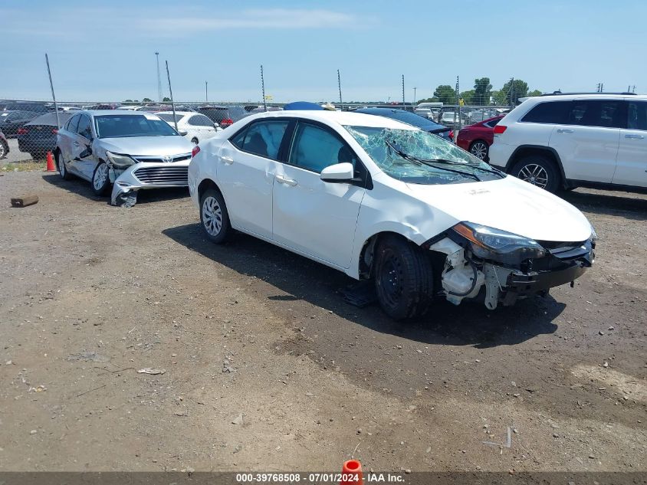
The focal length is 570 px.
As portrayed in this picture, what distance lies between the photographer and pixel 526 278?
431cm

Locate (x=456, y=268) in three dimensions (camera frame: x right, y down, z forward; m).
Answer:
(1.05, 0.21, 4.46)

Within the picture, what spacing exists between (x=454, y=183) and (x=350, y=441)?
2620 mm

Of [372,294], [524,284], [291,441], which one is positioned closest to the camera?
[291,441]

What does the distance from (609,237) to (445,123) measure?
1824 cm

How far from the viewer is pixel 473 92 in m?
41.6

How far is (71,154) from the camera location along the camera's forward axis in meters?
11.4

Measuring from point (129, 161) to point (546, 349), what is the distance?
303 inches

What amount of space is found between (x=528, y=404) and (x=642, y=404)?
2.46 ft

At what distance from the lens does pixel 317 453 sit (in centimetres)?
323

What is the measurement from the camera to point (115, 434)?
337 cm

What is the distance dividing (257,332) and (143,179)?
5.76 meters

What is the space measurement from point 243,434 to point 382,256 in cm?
208

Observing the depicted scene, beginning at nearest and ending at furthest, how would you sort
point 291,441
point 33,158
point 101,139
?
point 291,441, point 101,139, point 33,158

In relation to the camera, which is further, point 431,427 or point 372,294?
point 372,294

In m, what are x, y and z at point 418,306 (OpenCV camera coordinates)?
(0.77, 0.52, 4.63)

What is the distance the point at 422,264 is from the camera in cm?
459

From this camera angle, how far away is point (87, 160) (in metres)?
10.7

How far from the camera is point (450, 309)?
16.9ft

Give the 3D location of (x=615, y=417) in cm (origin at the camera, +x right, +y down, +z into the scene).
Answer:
(184, 111, 357)

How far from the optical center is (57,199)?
10.3 m

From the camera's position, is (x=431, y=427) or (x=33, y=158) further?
(x=33, y=158)

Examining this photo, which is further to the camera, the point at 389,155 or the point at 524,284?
the point at 389,155
